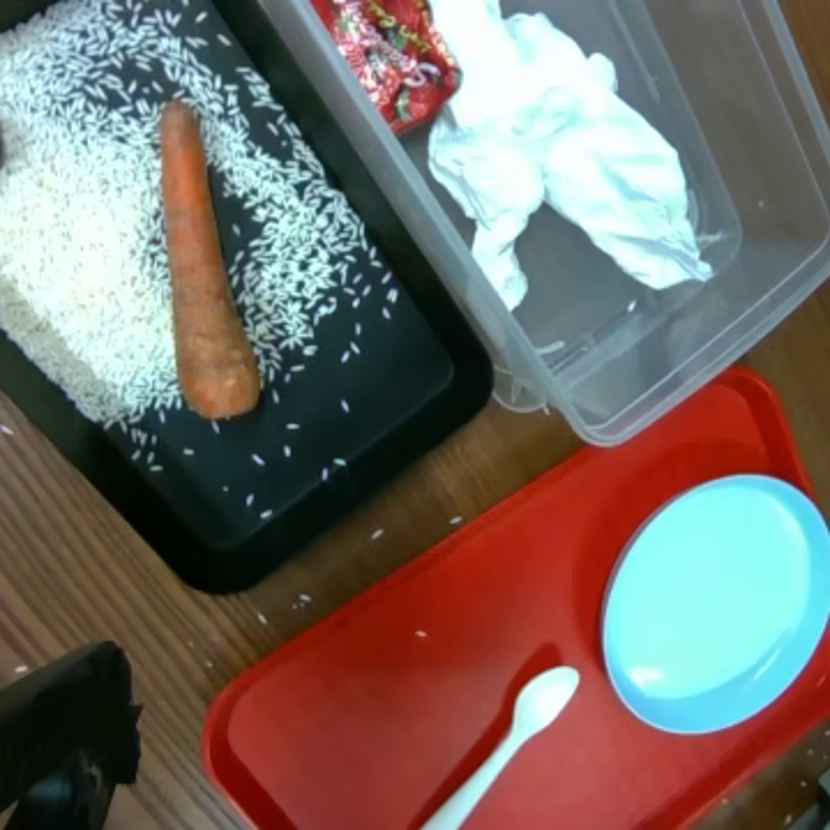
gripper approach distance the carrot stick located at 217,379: 0.244 m.
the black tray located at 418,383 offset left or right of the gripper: 0.046 m to the left.
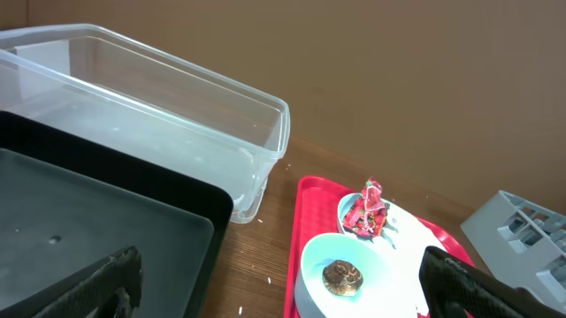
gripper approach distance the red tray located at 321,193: 0.327 m.
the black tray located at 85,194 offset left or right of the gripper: 0.201 m to the left.
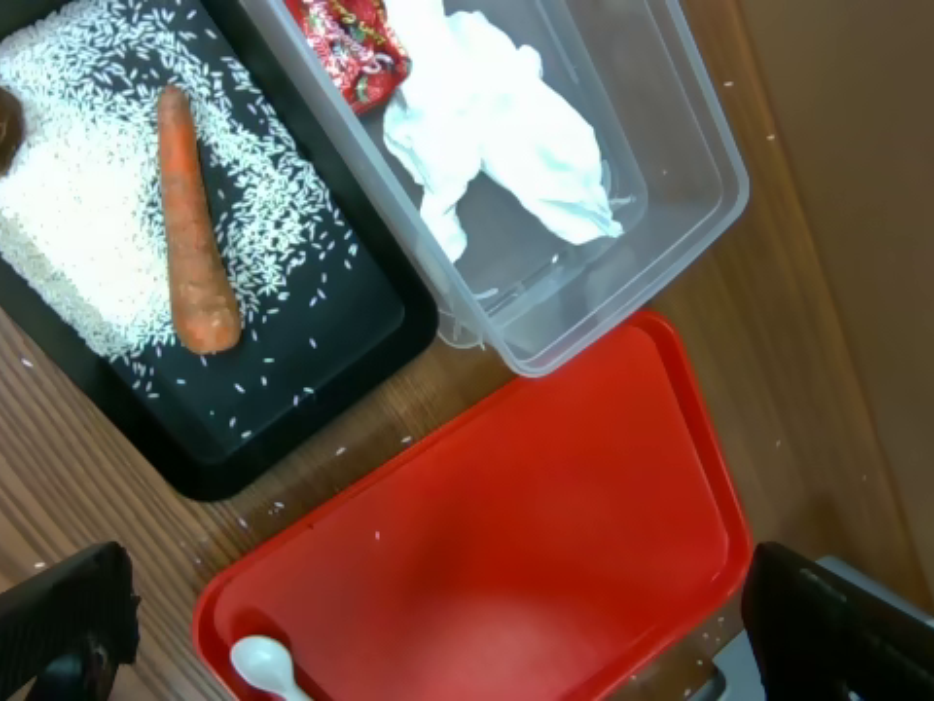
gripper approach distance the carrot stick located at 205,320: 0.244 m.
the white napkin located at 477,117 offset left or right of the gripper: 0.020 m to the right.
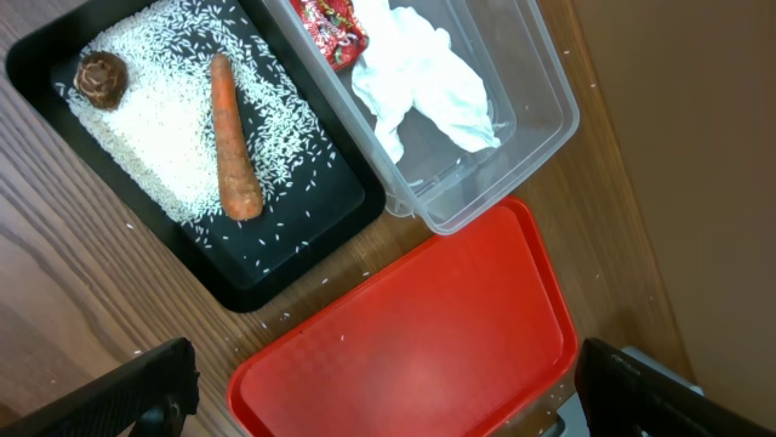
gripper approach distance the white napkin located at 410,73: 0.327 m.
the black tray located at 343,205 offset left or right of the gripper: 0.048 m to the left.
